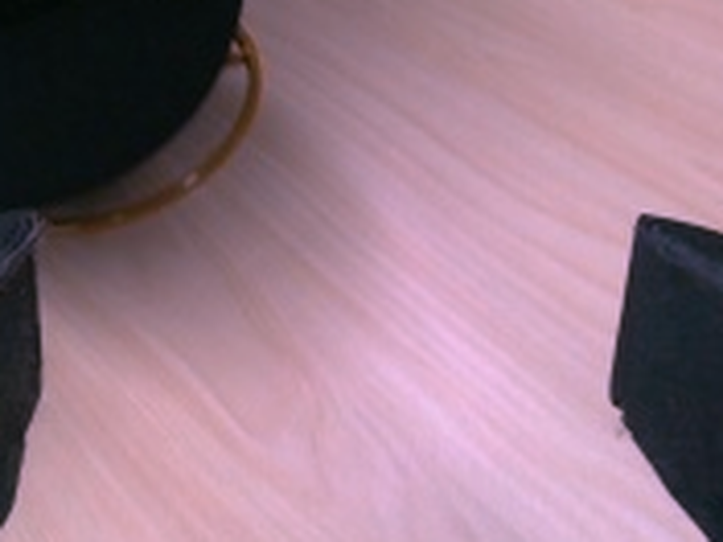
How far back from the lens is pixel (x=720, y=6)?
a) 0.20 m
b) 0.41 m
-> b
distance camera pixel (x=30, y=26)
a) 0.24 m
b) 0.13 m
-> a
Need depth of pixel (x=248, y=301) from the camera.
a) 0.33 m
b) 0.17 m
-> a
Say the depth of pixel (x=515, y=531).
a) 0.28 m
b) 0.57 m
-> a
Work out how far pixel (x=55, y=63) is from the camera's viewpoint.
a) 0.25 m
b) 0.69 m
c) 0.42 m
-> a
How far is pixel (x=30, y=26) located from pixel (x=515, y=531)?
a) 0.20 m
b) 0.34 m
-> a
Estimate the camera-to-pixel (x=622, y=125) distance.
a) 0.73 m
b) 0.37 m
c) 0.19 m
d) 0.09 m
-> b
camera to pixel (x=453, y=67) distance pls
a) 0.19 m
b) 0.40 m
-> b
